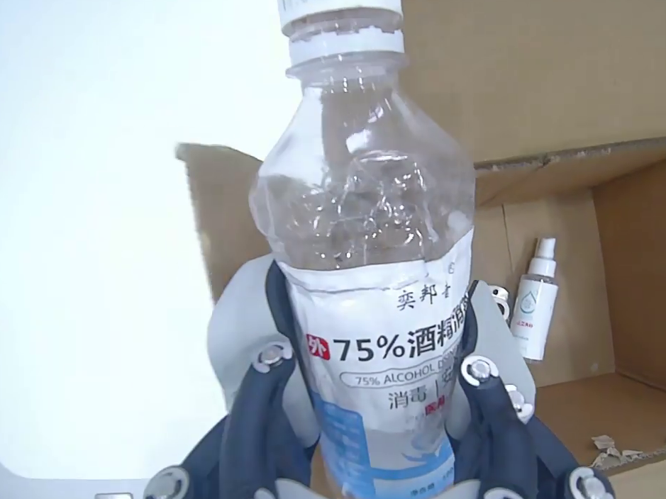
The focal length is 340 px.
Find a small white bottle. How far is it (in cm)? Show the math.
Position in the image: (533, 307)
Endpoints: (517, 294), (554, 302)
Size in pixels = √((554 - 517)² + (302 - 294)²) = 38 px
Real size ≈ 3.8 cm
Depth = focal length · real size / size in pixels = 340 · 3.8 / 38 = 34.0 cm
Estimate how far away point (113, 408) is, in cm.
37.2
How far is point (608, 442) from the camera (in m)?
0.268
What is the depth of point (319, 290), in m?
0.086
